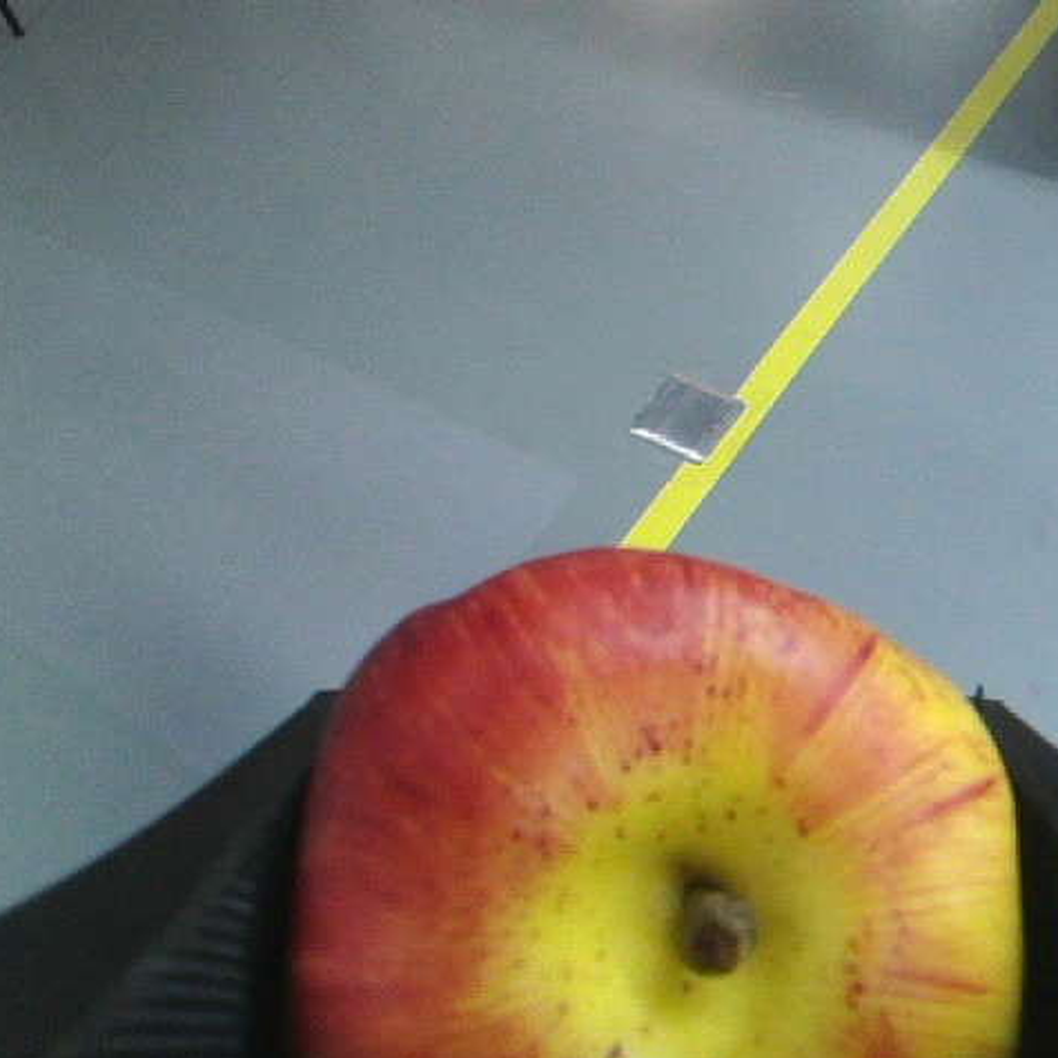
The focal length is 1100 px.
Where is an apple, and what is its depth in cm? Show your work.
Position in the image: (644, 814)
Edges: (306, 809), (1012, 809)
Size in the image = 1012 − 306 = 706 px
Real size ≈ 6.2 cm
Depth = focal length × real size ÷ size in the image = 1100 × 6.2 ÷ 706 = 9.7 cm
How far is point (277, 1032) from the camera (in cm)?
9.1
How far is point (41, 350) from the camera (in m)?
1.695
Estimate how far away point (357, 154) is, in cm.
191.9
